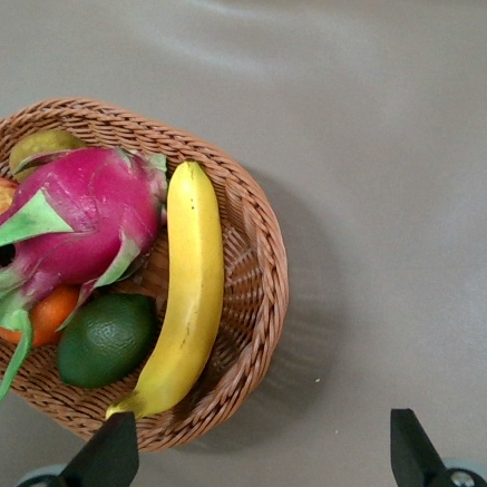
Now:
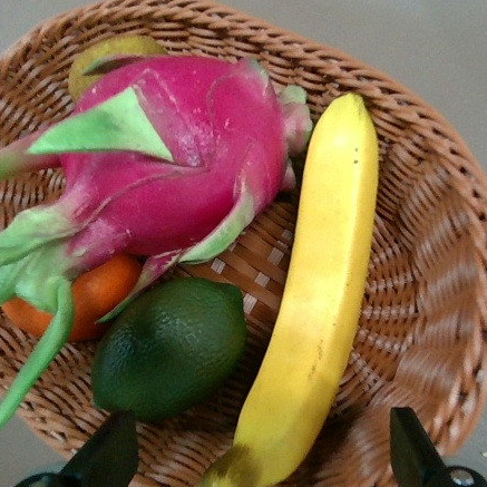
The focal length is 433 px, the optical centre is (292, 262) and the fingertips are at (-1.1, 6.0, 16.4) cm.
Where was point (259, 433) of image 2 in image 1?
[146, 383]
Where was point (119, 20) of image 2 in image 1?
[40, 119]
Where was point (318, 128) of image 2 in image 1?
[170, 186]
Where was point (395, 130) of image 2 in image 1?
[221, 180]
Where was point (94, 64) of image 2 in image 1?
[22, 163]
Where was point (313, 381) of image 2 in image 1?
[184, 349]
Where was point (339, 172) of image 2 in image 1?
[185, 215]
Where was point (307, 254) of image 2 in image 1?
[176, 269]
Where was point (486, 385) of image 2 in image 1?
[272, 338]
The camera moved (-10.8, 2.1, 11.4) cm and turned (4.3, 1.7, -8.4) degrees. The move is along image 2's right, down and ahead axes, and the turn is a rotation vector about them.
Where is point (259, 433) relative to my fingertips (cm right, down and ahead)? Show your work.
Match in image 1: (146, 383)
Lens distortion: small
With the camera's turn undone = (146, 383) rotated by (-4.3, -1.7, 8.4) degrees = (109, 396)
Disparity in x = 109 - 259 = -150 px
Pixels from centre = 109 - 292 = -183 px
Depth = (focal length · move right - pixels from centre · move ahead) / disparity = (433 · (-10.8) - (-183) · 11.4) / (-150) = (-4676.4 - (-2086.2)) / (-150) = -2590.2 / (-150) = 17.3 cm
Right of the camera = (x - centre x) · depth / focal length = (259 - 292) · 17.3 / 433 = -1.3 cm
Down from the camera = (y - centre y) · depth / focal length = (433 - 262) · 17.3 / 433 = 6.8 cm
From the fingertips = (right, down, depth) - fingertips = (-1.3, 6.8, 17.3) - (-1.1, 6.0, 16.4) = (-0.2, 0.8, 0.9) cm
If I closed now, would that point be between the fingertips? maybe
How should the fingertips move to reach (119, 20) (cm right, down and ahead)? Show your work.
Match in image 1: (40, 119)
Lens distortion: small
With the camera's turn undone = (40, 119) rotated by (-4.3, -1.7, 8.4) degrees = (50, 116)
Disparity in y = 116 - 20 = 96 px
Pixels from centre = 116 - 262 = -146 px
Depth = (focal length · move down - pixels from centre · move ahead) / disparity = (433 · 2.1 - (-146) · 11.4) / 96 = (909.3 - (-1664.4)) / 96 = 2573.7 / 96 = 26.8 cm
Right of the camera ≈ -10.8 cm
Down from the camera ≈ -15.2 cm
From the fingertips = (right, down, depth) - fingertips = (-10.8, -15.2, 26.8) - (-1.1, 6.0, 16.4) = (-9.7, -21.2, 10.4) cm
If I closed now, would that point be between the fingertips? no
